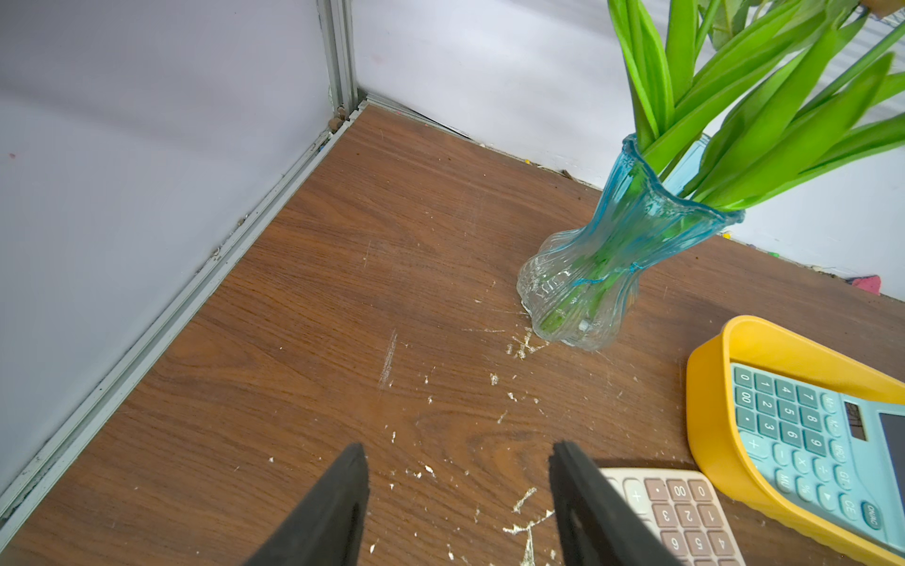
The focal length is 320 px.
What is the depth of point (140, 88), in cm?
24.8
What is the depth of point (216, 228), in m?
0.35
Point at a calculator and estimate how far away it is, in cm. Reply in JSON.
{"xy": [674, 502], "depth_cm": 26.8}
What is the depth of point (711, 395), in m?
0.29
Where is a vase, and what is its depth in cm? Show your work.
Location: (580, 278)
Edge pixels: (532, 321), (699, 164)
Size in the image = sqrt((699 - 532)^2 + (321 - 164)^2) = 229 px
Physical size: about 18.3 cm
Distance = focal length * physical size / size in the image = 320 * 18.3 / 229 = 25.6 cm
